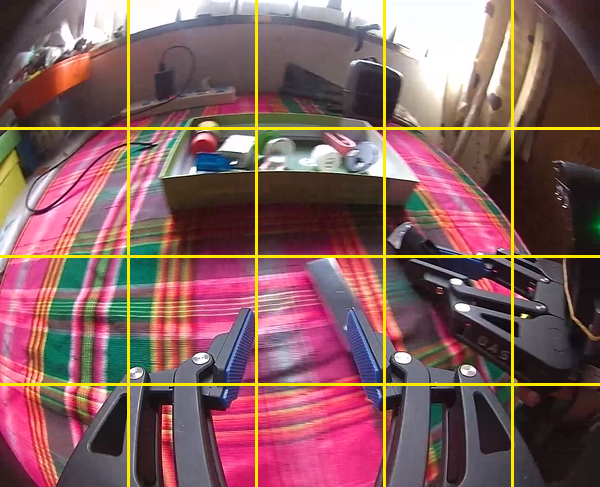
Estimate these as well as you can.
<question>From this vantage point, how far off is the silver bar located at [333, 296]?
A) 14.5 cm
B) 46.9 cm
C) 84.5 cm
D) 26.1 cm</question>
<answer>A) 14.5 cm</answer>
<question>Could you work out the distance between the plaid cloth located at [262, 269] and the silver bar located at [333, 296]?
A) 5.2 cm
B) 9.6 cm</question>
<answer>A) 5.2 cm</answer>
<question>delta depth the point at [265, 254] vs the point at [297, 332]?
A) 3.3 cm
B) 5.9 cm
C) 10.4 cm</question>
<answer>A) 3.3 cm</answer>
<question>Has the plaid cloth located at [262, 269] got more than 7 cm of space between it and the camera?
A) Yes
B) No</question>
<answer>A) Yes</answer>
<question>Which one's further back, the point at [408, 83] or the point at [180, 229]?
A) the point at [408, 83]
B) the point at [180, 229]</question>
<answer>A) the point at [408, 83]</answer>
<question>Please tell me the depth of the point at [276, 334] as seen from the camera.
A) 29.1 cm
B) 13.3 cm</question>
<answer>B) 13.3 cm</answer>
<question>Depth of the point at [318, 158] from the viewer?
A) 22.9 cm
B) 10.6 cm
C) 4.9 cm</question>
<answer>A) 22.9 cm</answer>
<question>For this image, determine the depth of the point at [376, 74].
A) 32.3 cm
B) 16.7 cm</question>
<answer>A) 32.3 cm</answer>
